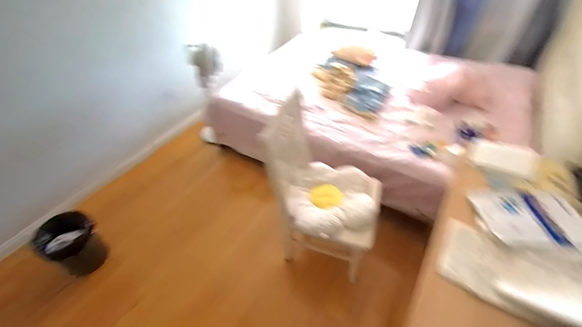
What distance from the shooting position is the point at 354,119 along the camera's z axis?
1.721 metres

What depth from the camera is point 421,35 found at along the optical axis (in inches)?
95.10

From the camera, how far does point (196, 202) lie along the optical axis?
1.910 metres

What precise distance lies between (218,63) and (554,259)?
1.918 m

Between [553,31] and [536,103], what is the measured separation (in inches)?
28.94

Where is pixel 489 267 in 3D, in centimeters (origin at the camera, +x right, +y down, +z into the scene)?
(54.4, 28.5, 77.8)

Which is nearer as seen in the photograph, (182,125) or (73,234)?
(73,234)

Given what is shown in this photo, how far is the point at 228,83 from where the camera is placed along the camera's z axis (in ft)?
7.123

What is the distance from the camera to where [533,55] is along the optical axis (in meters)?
2.062

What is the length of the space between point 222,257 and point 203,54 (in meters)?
1.255

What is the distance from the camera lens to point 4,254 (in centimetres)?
149.1

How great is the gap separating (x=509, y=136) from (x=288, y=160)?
1.262 metres

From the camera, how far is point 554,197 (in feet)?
3.132

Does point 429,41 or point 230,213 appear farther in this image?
point 429,41

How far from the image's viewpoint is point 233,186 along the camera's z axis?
201.7 centimetres

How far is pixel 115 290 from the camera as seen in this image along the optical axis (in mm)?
1484

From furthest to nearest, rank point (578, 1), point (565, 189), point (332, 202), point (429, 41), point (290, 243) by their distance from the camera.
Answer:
point (429, 41)
point (578, 1)
point (290, 243)
point (332, 202)
point (565, 189)

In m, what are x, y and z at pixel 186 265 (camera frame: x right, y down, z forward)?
(-0.598, 0.586, 1.622)

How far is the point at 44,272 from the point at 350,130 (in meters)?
1.751

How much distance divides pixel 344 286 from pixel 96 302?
124.7cm

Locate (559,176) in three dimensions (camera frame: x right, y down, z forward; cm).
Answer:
(93.4, 4.5, 98.6)

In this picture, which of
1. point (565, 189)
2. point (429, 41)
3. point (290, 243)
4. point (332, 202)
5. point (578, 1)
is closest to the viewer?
point (565, 189)

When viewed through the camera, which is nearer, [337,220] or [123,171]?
[337,220]
